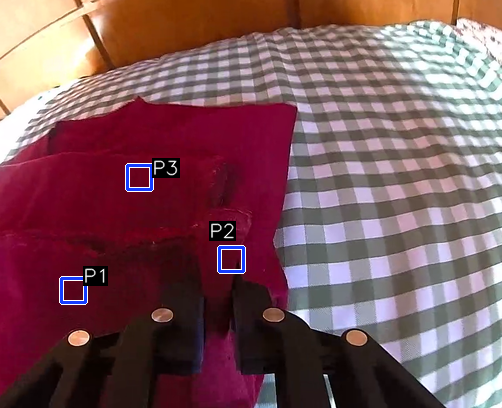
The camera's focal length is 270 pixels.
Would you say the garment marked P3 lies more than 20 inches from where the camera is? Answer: no
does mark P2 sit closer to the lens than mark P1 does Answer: yes
